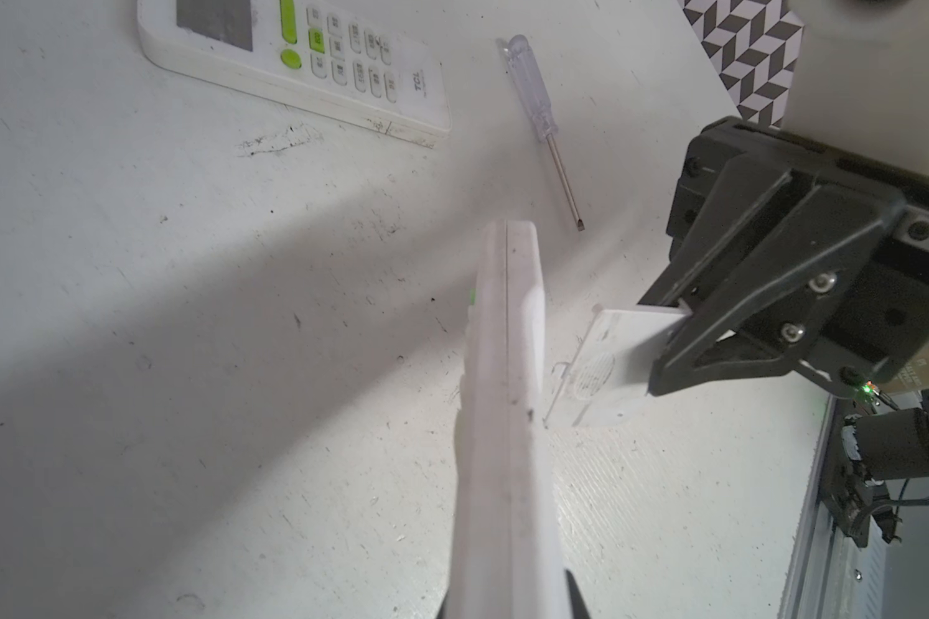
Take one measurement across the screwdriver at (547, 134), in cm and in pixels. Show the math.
Actual size ≈ 15.4 cm
Edges: (512, 38), (582, 230)
Size in the image = √((582 - 512)² + (230 - 38)²) = 204 px
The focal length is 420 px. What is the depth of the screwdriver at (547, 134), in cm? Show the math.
Depth = focal length · actual size / size in the image = 420 · 15.4 / 204 = 31.7 cm
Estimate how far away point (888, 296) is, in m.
0.125
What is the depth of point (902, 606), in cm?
41.6
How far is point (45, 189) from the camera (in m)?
0.147
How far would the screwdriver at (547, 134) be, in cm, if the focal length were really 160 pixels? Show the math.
Depth = focal length · actual size / size in the image = 160 · 15.4 / 204 = 12.1 cm
